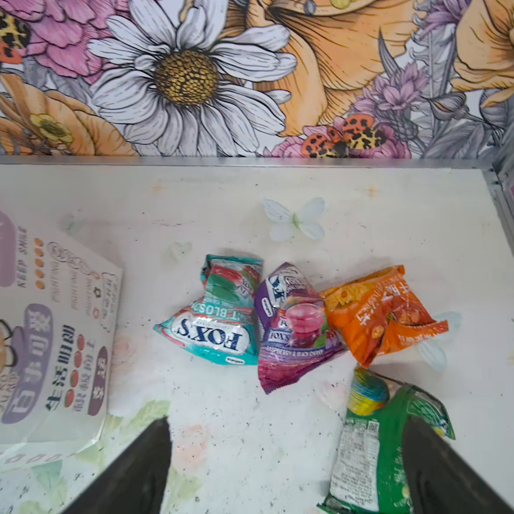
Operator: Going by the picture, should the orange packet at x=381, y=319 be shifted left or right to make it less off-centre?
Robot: left
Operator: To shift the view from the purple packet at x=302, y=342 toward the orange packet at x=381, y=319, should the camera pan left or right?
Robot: right
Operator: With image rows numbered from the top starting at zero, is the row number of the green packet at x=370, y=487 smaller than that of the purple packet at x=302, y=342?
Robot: no
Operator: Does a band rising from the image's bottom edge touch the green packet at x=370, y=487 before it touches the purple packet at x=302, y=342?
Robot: yes
